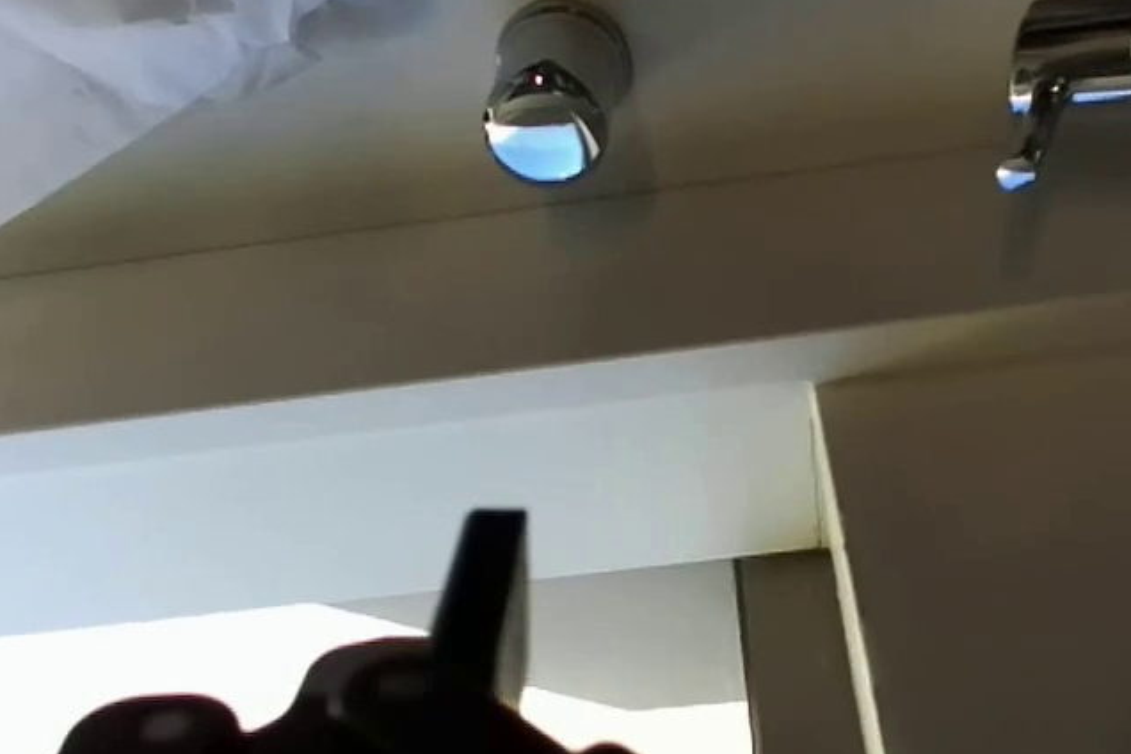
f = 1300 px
[request] Let me know the depth of the small chrome knob-like fitting at x=562, y=50.
A: 142 millimeters
B: 426 millimeters
C: 738 millimeters
D: 245 millimeters
[reply] B: 426 millimeters
[request] What would you say the width of the small chrome knob-like fitting at x=562, y=50 is?
A: 81 millimeters
B: 40 millimeters
[reply] B: 40 millimeters
